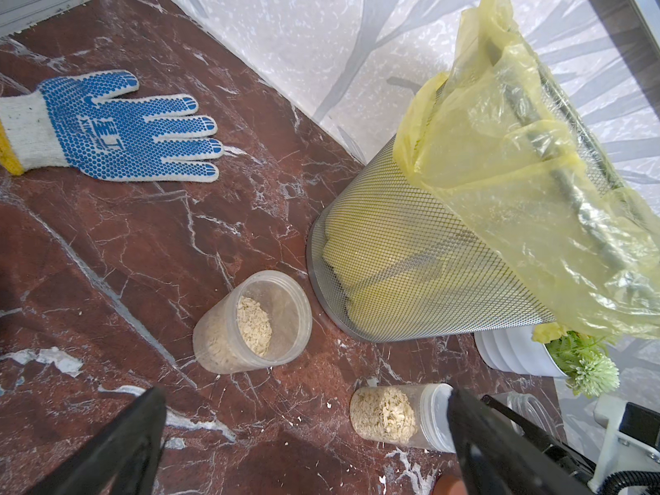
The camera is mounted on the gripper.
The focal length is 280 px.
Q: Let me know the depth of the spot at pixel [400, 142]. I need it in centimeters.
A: Looks like 24.2cm.
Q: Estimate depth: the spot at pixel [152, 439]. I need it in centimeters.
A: It's roughly 8.4cm from the lens.
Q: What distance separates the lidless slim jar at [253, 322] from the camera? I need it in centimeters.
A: The lidless slim jar at [253, 322] sits about 25.5cm away.
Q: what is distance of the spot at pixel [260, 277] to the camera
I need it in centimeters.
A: The depth is 20.4cm.
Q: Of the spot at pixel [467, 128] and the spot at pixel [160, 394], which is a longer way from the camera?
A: The spot at pixel [467, 128] is deeper.
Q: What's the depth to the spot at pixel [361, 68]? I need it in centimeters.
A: About 48.0cm.
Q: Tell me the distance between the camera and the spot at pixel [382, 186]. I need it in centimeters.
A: Roughly 28.2cm.
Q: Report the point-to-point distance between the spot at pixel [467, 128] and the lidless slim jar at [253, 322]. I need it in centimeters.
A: It comes to 22.0cm.
